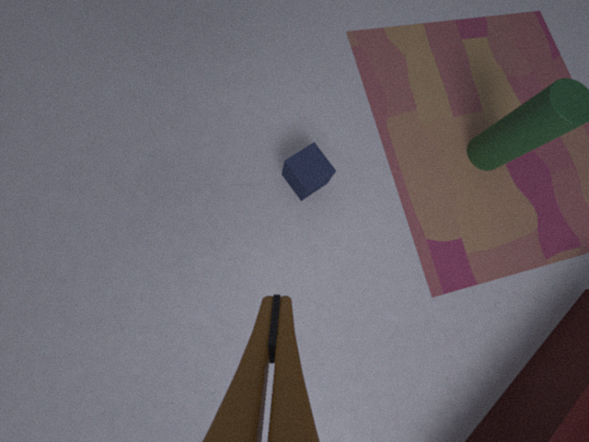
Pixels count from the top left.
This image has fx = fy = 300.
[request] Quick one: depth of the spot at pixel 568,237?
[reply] Approximately 10.7 inches.
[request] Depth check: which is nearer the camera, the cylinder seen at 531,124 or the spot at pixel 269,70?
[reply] The cylinder seen at 531,124.
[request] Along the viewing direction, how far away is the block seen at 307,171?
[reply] Approximately 8.8 inches.
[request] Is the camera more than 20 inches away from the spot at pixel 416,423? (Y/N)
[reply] N.
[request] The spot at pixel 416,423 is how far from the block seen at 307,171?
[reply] Approximately 7.9 inches.
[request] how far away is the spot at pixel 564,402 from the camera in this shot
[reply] Approximately 7.7 inches.
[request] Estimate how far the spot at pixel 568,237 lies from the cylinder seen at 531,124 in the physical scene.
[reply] Approximately 5.0 inches.
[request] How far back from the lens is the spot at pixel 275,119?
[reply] Approximately 10.3 inches.
